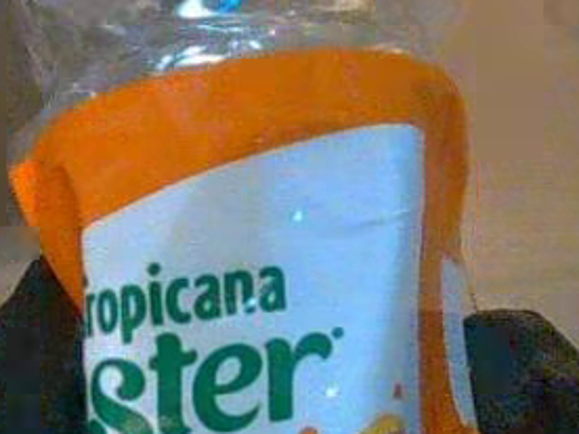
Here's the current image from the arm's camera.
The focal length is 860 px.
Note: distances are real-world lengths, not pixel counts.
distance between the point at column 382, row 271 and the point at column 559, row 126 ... 976 millimeters
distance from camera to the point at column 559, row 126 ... 994 millimeters
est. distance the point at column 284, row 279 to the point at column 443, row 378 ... 17 millimeters
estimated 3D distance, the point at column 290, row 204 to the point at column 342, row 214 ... 4 millimeters
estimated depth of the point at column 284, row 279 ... 67 millimeters
